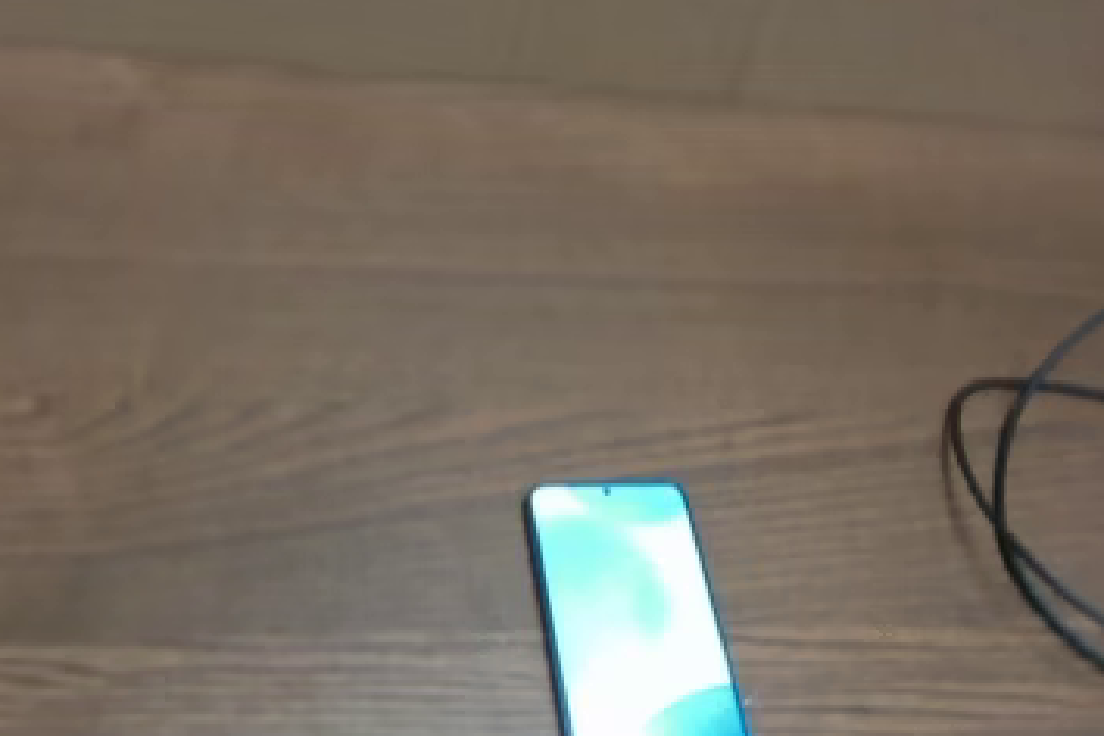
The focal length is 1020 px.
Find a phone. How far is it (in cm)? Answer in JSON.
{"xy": [656, 725], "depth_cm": 40.9}
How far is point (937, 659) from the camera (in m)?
0.455
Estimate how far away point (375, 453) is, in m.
0.467
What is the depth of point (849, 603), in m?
0.463
